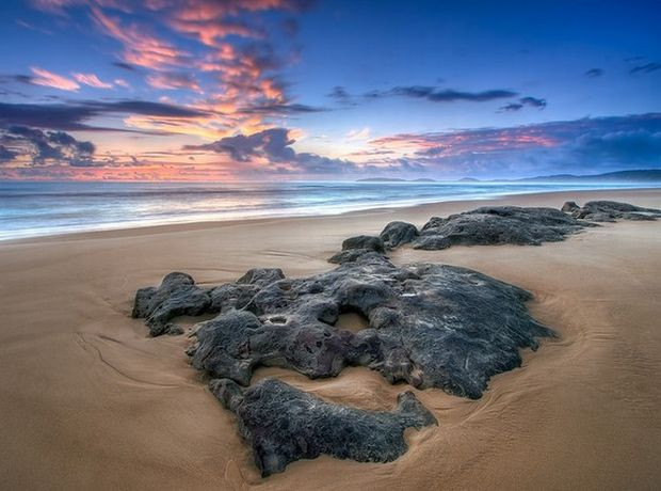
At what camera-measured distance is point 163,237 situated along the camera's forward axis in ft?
37.0

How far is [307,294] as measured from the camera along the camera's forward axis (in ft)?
15.0

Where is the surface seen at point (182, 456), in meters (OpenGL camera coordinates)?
(-0.98, -1.39, -2.61)

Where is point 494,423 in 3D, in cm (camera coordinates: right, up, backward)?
(114, -124, -276)

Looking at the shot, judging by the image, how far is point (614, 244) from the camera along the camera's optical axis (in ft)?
26.0

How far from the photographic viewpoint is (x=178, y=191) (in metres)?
51.2

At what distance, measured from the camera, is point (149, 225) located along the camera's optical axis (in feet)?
52.2

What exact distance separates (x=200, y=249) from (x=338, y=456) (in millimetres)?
7463

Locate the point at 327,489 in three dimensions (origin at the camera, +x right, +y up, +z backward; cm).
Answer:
(-2, -139, -226)

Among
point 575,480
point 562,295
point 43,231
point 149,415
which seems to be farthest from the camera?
point 43,231

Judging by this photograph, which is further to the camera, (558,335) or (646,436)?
(558,335)

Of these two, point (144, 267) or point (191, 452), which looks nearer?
point (191, 452)

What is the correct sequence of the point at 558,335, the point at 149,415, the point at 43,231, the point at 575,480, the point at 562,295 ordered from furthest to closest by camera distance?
the point at 43,231 → the point at 562,295 → the point at 558,335 → the point at 149,415 → the point at 575,480

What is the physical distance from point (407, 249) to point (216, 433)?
611 centimetres

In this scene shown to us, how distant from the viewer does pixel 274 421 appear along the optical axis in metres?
2.62

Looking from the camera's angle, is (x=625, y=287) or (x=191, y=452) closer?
(x=191, y=452)

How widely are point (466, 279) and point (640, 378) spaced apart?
6.32ft

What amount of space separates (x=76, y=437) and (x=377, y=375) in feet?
7.51

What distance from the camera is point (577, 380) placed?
3197 millimetres

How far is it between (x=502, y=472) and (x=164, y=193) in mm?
49585

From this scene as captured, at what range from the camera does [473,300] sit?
416 cm

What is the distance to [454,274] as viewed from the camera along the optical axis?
491 centimetres

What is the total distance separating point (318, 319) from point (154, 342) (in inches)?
71.4
